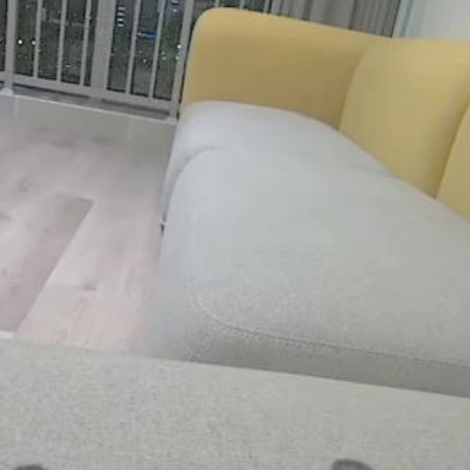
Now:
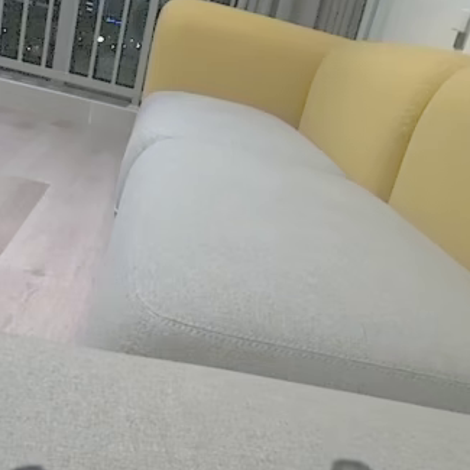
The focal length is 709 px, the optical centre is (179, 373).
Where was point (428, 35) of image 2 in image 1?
[468, 28]
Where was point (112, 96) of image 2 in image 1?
[150, 110]
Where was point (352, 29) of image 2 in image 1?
[388, 27]
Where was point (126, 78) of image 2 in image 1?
[163, 91]
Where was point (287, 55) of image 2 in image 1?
[323, 58]
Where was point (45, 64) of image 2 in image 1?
[83, 83]
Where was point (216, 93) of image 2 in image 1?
[254, 100]
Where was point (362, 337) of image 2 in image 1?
[426, 336]
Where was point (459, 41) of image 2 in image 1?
out of view
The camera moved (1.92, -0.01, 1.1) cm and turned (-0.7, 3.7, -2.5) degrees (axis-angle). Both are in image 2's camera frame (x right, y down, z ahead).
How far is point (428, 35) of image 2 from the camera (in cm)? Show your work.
In image 1: (468, 28)
Lens distortion: too large to triangulate
Estimated depth ≈ 242.3 cm
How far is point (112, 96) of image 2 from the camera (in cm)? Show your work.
In image 1: (150, 110)
Lens distortion: small
Corrected for the turn = (150, 110) rotated by (0.7, -3.7, 2.5) degrees = (116, 97)
Disparity in x = 116 − 112 = 4 px, too small to triangulate
Estimated depth ≈ 355.2 cm
